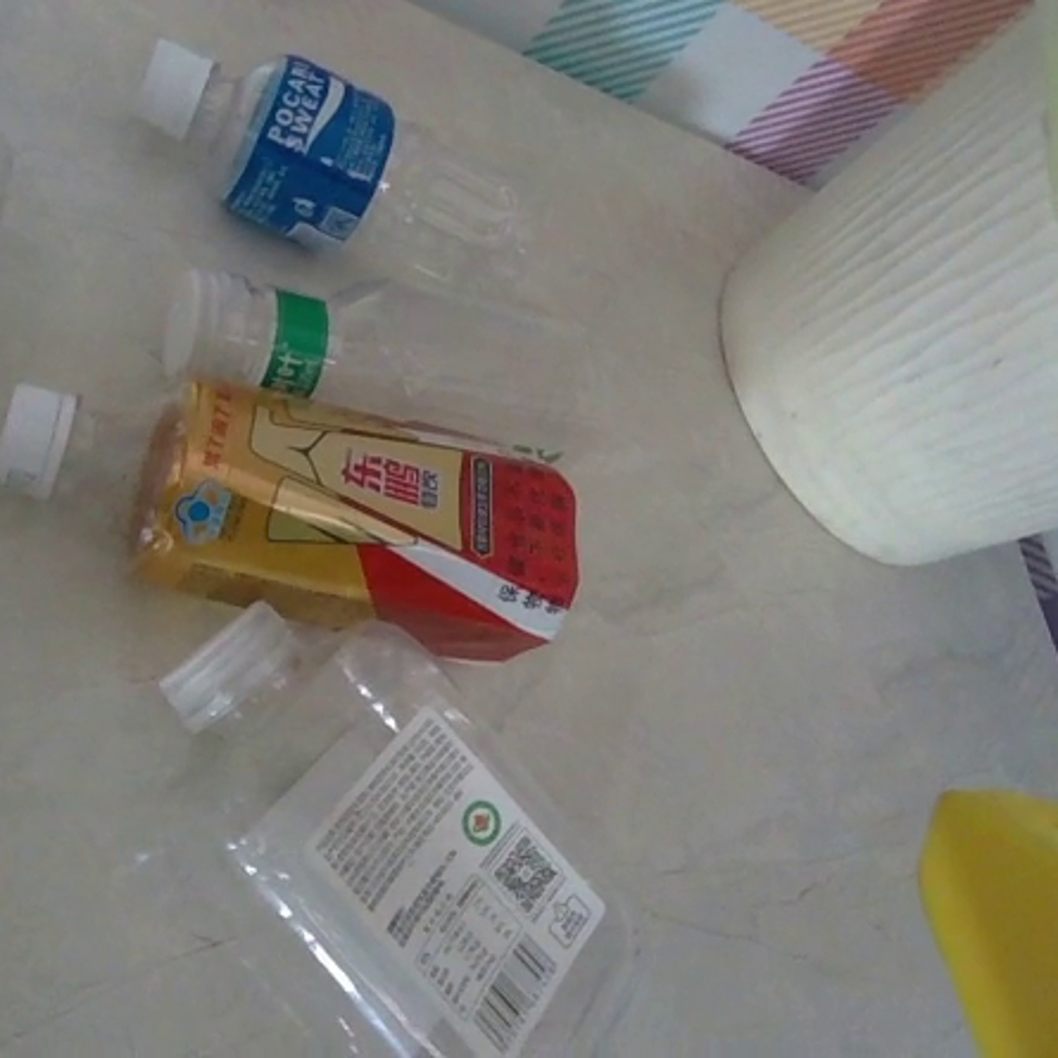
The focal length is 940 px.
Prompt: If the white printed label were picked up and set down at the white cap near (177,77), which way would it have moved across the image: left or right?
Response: Left

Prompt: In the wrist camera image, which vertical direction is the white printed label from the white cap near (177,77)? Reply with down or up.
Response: Down

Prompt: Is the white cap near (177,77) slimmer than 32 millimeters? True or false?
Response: True

